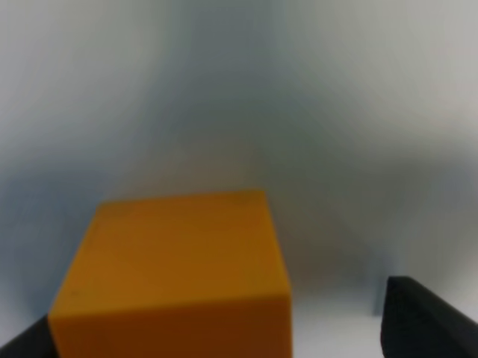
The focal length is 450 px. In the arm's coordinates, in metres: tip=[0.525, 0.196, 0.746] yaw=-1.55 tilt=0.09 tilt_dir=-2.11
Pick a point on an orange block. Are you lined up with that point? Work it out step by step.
Orange block: pixel (226, 294)
Where the gripper would land: (250, 259)
Gap right in the image: about -0.008 m
Gap up in the image: about 0.024 m (measured parallel to the ground, though from here the point appears below the landing spot)
Image right, in the arm's axes = (cos(yaw), sin(yaw)) = (cos(-1.55), sin(-1.55)) = (0.021, -1.000)
Image up, in the arm's axes = (-sin(yaw), cos(yaw)) = (1.000, 0.021)
Move = gap right * image right + gap up * image up = -0.008 * (0.021, -1.000) + 0.024 * (1.000, 0.021) = (0.024, 0.009) m
Goal = tip + move = (0.525, 0.196) + (0.024, 0.009) = (0.549, 0.205) m
Length of the move = sqrt(0.024^2 + 0.009^2) = 0.026 m
Lined up (within 0.02 m)? 0.026 >= 0.02, so no
